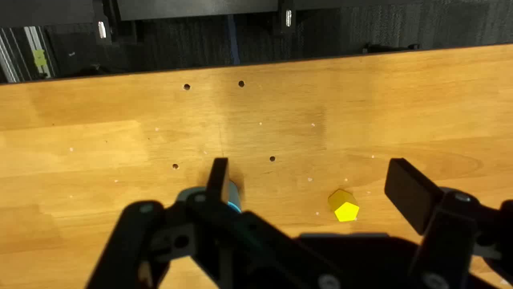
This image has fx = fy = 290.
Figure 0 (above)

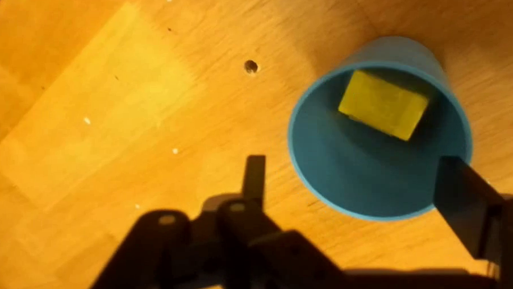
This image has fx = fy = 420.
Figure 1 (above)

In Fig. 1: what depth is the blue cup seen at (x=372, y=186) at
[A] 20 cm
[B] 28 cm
A

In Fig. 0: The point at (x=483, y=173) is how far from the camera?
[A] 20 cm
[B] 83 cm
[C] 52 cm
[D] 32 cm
C

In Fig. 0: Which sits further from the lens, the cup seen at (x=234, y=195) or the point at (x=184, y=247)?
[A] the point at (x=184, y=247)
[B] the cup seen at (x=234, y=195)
B

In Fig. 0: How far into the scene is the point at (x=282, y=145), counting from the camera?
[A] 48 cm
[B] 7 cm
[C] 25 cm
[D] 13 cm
A

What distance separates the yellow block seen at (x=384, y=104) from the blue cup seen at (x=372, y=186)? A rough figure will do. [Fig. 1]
4 cm

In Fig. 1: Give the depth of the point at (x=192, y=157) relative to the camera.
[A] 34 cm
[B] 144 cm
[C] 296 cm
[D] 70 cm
A

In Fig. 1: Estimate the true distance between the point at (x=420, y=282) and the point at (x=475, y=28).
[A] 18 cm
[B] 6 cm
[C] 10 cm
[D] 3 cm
A

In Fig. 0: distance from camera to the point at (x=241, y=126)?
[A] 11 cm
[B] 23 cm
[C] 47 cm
C

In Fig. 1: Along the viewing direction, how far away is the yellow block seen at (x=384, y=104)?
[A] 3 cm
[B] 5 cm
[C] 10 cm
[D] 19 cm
D

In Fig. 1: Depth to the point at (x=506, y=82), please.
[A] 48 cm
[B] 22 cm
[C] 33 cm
B

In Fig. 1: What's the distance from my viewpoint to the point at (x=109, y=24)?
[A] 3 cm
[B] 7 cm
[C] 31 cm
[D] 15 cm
C

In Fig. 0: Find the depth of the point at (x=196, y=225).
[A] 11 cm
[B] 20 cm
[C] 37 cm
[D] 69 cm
A

